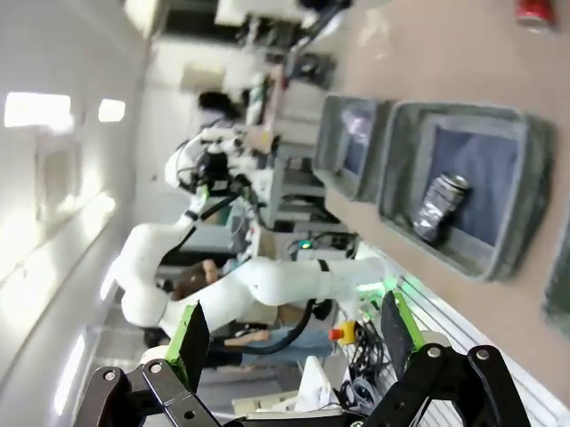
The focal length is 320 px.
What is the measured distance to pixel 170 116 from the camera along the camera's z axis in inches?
192.84

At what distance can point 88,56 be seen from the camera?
2.57 meters

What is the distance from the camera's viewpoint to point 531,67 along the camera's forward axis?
31.5 cm

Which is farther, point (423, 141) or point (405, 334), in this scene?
point (423, 141)

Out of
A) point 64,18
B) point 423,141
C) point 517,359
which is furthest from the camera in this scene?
point 64,18

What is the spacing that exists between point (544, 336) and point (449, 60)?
0.48 meters

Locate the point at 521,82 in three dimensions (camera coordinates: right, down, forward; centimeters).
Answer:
(33.5, -19.6, 33.8)

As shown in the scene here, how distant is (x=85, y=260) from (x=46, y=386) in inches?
61.88

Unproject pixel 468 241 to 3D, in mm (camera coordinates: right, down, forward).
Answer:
(283, 30, 443)

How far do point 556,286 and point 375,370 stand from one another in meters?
0.73

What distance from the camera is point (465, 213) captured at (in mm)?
454

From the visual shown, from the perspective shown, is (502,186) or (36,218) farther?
(36,218)

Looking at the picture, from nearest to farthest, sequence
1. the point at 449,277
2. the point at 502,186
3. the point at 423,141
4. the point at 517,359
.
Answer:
the point at 517,359
the point at 502,186
the point at 449,277
the point at 423,141

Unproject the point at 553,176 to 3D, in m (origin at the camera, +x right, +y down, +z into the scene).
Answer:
(0.334, -0.056, 0.299)

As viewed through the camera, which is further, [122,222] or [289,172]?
[122,222]

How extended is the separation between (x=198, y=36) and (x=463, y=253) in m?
5.52

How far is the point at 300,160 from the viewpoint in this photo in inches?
96.54

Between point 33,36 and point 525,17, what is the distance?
104.97 inches

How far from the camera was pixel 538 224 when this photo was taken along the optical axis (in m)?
0.32

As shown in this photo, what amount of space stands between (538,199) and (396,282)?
569mm

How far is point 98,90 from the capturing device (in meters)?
3.00

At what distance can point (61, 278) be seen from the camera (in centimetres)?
254.5

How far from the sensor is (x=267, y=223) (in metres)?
2.51
